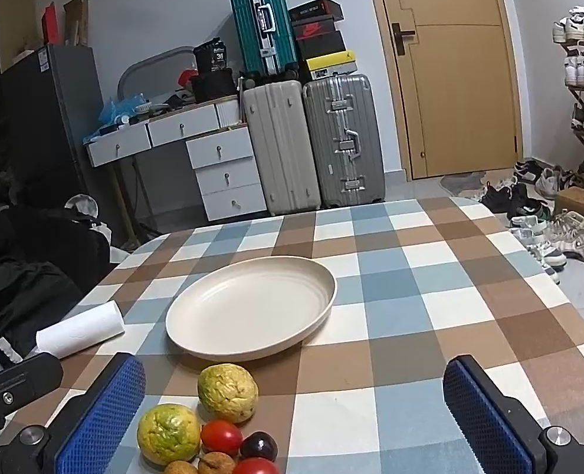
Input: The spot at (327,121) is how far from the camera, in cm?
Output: approximately 178.3 cm
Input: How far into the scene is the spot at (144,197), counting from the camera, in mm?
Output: approximately 2414 mm
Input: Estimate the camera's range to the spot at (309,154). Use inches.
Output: approximately 73.6 in
